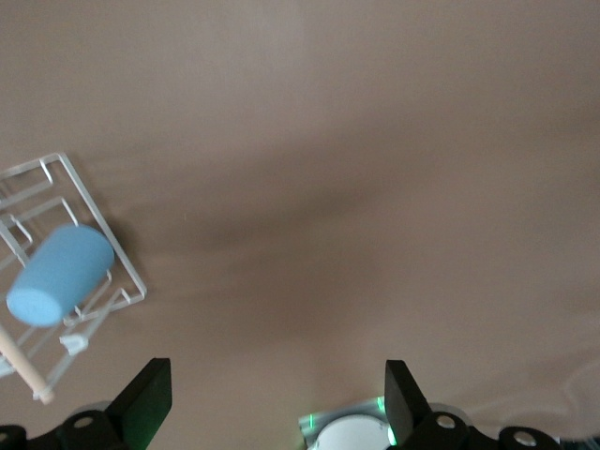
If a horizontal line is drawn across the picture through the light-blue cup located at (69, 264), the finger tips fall below it.
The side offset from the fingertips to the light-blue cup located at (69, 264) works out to 26 centimeters left.
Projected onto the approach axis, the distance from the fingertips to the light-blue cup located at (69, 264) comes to 25 centimeters.
